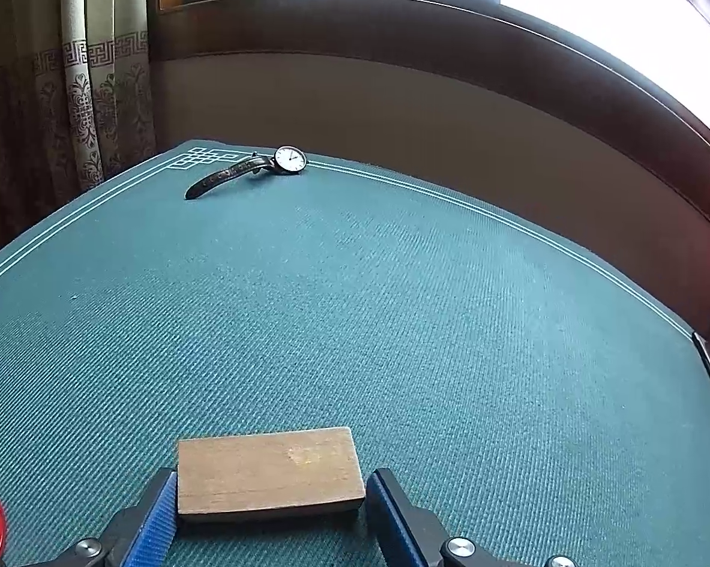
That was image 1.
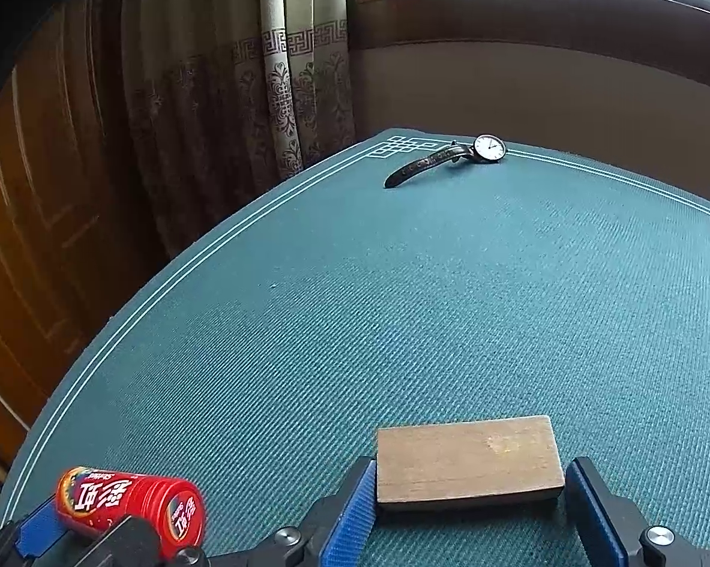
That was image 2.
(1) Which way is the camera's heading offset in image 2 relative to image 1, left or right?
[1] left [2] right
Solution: [1]
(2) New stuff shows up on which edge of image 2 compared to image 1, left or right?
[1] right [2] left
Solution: [2]
